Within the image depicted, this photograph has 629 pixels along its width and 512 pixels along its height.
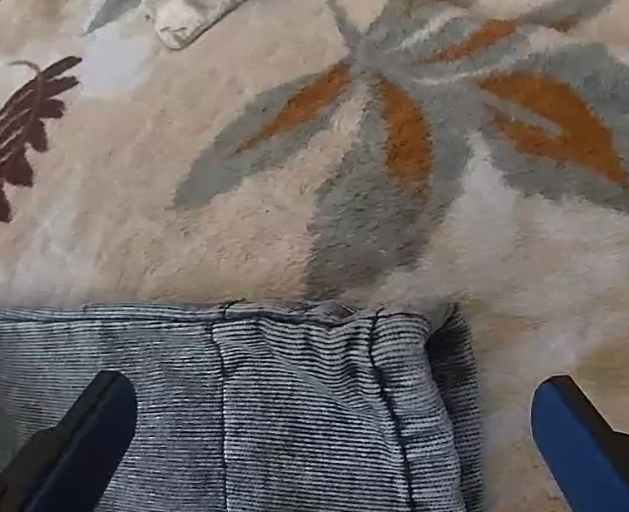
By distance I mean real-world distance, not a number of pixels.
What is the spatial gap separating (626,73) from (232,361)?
150 mm

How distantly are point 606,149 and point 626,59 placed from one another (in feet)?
0.11

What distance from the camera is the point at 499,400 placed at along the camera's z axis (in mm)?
122

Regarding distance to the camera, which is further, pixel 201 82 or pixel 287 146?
pixel 201 82

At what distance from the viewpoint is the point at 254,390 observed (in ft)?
0.45

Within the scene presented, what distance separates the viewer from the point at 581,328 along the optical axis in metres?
0.12

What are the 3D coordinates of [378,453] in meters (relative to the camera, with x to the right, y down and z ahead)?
(0.015, 0.048, 0.118)

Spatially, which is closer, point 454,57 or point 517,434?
point 517,434

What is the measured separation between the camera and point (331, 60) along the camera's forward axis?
0.18 metres

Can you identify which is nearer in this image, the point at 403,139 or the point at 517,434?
the point at 517,434

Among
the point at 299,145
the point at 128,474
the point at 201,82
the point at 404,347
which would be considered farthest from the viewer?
the point at 201,82

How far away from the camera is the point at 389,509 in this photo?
0.367 ft

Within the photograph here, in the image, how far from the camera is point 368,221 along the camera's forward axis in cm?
15.0

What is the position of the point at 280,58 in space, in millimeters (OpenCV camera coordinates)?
(-13, -75, 185)

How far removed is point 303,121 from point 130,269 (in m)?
0.08

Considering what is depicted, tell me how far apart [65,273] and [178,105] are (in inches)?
3.15

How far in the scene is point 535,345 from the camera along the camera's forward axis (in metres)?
0.12

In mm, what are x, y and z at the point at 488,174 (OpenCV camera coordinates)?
(51, -24, 143)

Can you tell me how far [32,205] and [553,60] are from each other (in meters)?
0.22

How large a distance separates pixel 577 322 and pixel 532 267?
0.02 metres

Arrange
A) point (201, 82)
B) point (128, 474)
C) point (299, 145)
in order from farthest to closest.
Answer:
1. point (201, 82)
2. point (299, 145)
3. point (128, 474)

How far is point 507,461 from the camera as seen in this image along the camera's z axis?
116 millimetres

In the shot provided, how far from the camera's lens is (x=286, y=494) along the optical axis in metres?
0.12
